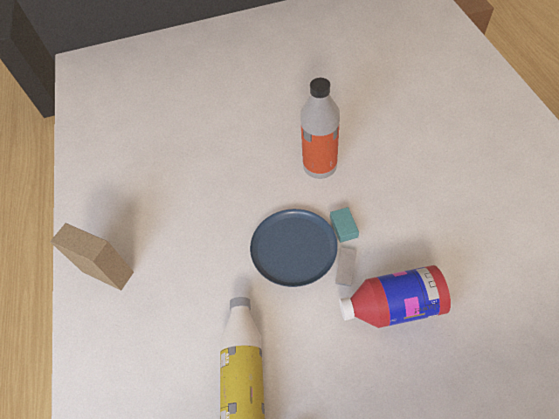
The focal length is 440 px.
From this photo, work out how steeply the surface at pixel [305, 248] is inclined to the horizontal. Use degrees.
0 deg.

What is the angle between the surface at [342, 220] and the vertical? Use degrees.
90 deg.

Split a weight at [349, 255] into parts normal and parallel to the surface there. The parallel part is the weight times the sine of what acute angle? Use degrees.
0 deg.

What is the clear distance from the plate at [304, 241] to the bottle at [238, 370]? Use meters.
0.046 metres.

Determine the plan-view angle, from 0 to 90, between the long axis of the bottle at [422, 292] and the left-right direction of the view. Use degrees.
11 deg.

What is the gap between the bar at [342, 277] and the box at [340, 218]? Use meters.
0.012 metres.

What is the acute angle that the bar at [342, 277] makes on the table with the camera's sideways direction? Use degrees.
76 deg.

